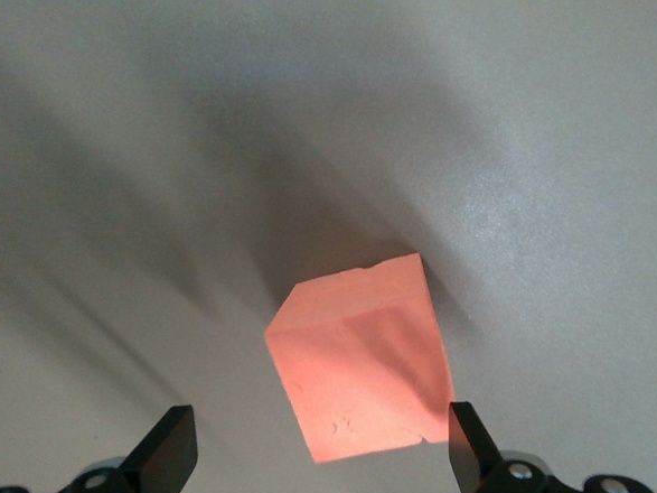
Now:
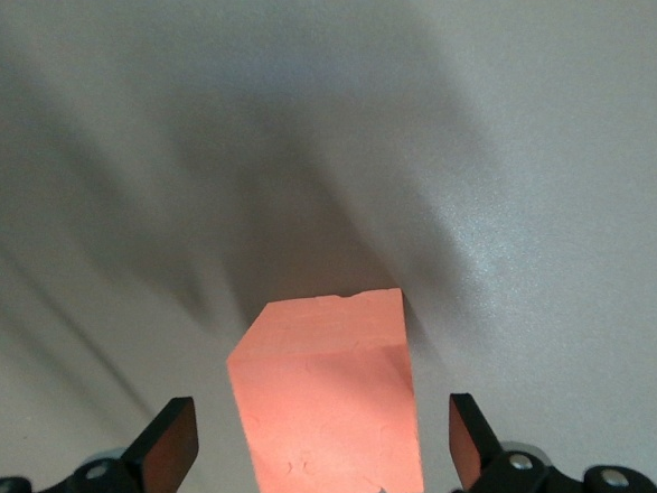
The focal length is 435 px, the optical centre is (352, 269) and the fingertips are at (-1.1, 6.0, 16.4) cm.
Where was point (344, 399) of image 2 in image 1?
[376, 353]
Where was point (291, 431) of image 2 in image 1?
[331, 393]
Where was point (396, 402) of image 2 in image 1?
[426, 354]
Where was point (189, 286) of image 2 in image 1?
[220, 274]
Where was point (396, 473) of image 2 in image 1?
[434, 421]
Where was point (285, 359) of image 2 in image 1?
[318, 326]
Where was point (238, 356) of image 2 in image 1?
[275, 329]
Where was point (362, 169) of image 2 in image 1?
[369, 157]
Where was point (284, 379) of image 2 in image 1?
[319, 345]
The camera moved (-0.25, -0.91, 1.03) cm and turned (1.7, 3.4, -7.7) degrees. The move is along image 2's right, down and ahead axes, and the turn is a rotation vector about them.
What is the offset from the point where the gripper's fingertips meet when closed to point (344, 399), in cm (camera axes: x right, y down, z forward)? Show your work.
In image 1: (376, 353)
Lens distortion: small
Without the rotation = (376, 353) rotated by (-1.7, -3.4, 7.7) degrees = (338, 367)
Parallax in y = 367 - 399 = -32 px
Pixels from centre = 367 - 269 = 98 px
Depth = (focal length × move down - pixels from centre × move ahead) / parallax = (435 × (-0.91) - 98 × 1.03) / (-32) = (-395.85 - 100.94) / (-32) = -496.79 / (-32) = 15.5 cm
Right of the camera = (x - centre x) × depth / focal length = (344 - 352) × 15.5 / 435 = -0.3 cm
Down from the camera = (y - centre y) × depth / focal length = (399 - 269) × 15.5 / 435 = 4.6 cm
From the fingertips = (right, down, depth) - fingertips = (-0.3, 4.6, 15.5) - (-1.1, 6.0, 16.4) = (0.8, -1.4, -0.9) cm
Between the fingers? maybe
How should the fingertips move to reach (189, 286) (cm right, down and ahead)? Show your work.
In image 1: (220, 274)
Lens distortion: small
Without the rotation = (220, 274) rotated by (-1.7, -3.4, 7.7) degrees = (191, 267)
Parallax in y = 267 - 286 = -19 px
Pixels from centre = 267 - 269 = -2 px
Depth = (focal length × move down - pixels from centre × move ahead) / parallax = (435 × (-0.91) - (-2) × 1.03) / (-19) = (-395.85 - (-2.06)) / (-19) = -393.79 / (-19) = 20.7 cm
Right of the camera = (x - centre x) × depth / focal length = (189 - 352) × 20.7 / 435 = -7.8 cm
Down from the camera = (y - centre y) × depth / focal length = (286 - 269) × 20.7 / 435 = 0.8 cm
From the fingertips = (right, down, depth) - fingertips = (-7.8, 0.8, 20.7) - (-1.1, 6.0, 16.4) = (-6.7, -5.2, 4.3) cm
Between the fingers? no
